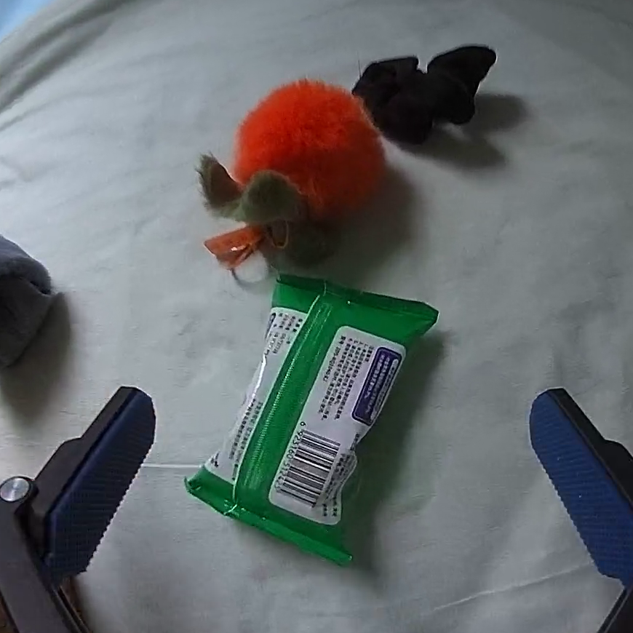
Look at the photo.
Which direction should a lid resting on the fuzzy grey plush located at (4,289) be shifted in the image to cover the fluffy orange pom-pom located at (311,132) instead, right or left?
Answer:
right
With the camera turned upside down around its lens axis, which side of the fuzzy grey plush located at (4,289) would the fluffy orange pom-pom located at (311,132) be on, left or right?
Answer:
left
